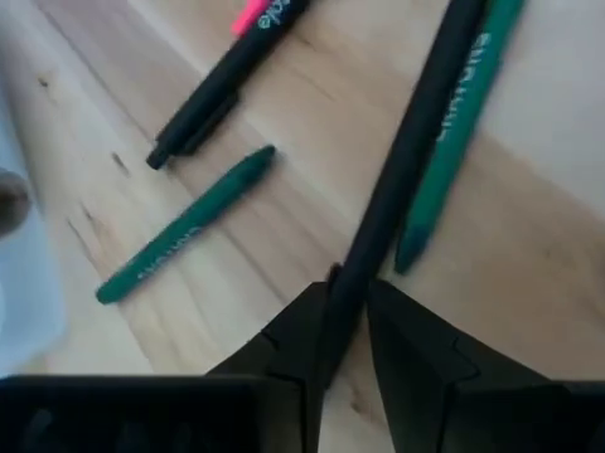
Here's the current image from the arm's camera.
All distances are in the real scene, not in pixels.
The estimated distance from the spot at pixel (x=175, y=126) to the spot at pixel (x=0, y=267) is 8 cm.
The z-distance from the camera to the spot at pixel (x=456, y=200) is 11 cm.
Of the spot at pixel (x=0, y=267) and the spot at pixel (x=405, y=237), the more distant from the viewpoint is the spot at pixel (x=0, y=267).
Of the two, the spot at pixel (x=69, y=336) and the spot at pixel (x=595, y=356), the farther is the spot at pixel (x=69, y=336).
